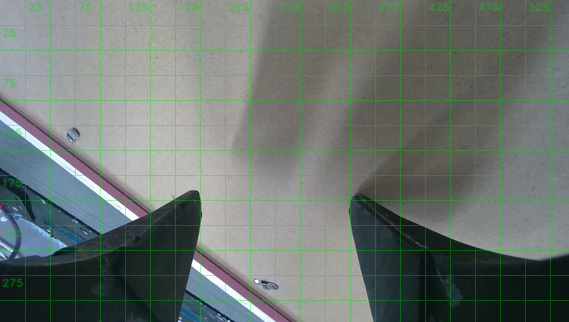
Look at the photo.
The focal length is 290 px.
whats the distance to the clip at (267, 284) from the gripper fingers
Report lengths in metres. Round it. 0.12
